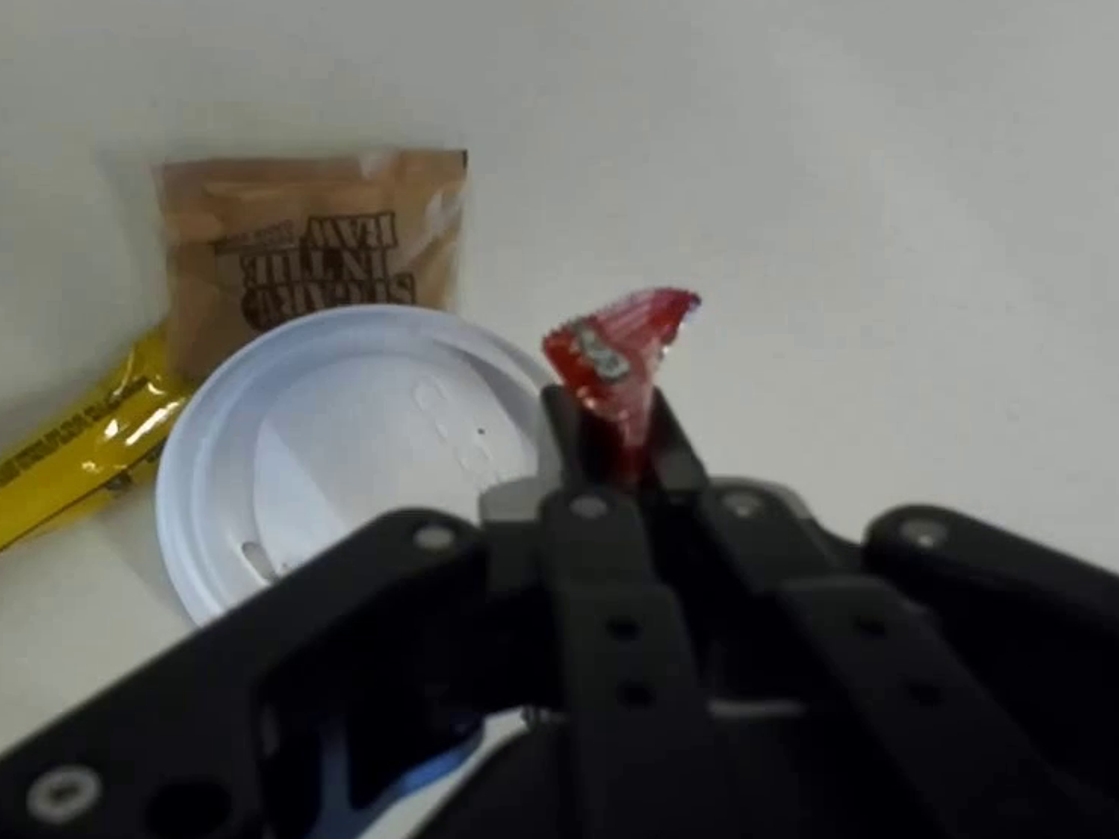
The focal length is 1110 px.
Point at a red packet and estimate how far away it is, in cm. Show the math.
Pixel: (605, 348)
Endpoints: (543, 342), (654, 381)
Apparent span = sqrt((654 - 543)**2 + (381 - 342)**2) = 118 px
Physical span ~ 1.7 cm
Depth = focal length * physical span / apparent span = 1110 * 1.7 / 118 = 16.0 cm
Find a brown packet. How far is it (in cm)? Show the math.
Pixel: (303, 235)
Endpoints: (168, 271), (455, 252)
Apparent span = sqrt((455 - 168)**2 + (271 - 252)**2) = 288 px
Physical span ~ 5.7 cm
Depth = focal length * physical span / apparent span = 1110 * 5.7 / 288 = 22.0 cm
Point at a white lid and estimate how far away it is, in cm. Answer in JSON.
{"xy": [371, 413], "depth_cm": 23.3}
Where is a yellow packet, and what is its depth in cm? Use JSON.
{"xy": [61, 473], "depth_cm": 22.9}
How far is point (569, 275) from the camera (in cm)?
23.1
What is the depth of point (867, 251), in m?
0.23
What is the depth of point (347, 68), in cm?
22.5
